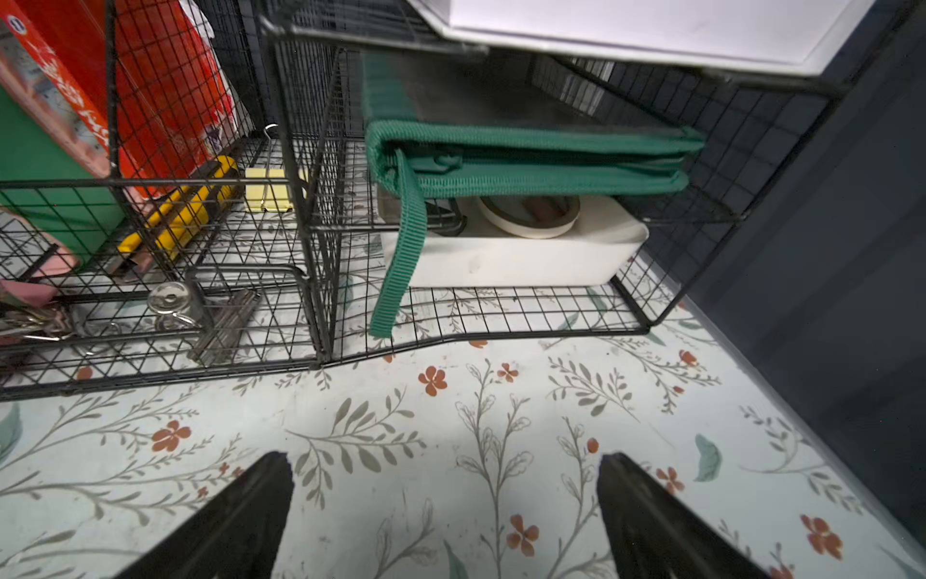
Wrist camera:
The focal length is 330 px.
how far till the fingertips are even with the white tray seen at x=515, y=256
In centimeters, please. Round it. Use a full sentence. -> In the pointing direction, the distance still to close between the jaws and the white tray seen at x=515, y=256 is 13 centimeters.
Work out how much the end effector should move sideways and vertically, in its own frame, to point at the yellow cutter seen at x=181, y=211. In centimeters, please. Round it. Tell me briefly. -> Move the gripper 20 centimeters left and 3 centimeters up.
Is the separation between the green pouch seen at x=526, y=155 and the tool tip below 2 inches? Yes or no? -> No
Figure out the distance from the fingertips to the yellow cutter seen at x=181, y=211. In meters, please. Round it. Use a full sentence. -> The Euclidean distance from the gripper fingertips to the yellow cutter seen at x=181, y=211 is 0.26 meters.
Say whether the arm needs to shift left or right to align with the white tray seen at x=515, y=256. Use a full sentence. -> Relative to the end effector, the white tray seen at x=515, y=256 falls on the right.
